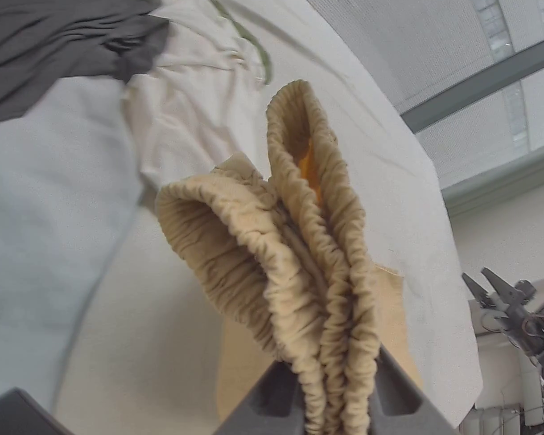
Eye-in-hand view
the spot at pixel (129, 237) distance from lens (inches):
6.6
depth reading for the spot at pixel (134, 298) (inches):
6.1
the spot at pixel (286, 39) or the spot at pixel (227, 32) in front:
spot at pixel (227, 32)
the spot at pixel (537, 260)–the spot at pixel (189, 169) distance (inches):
86.0
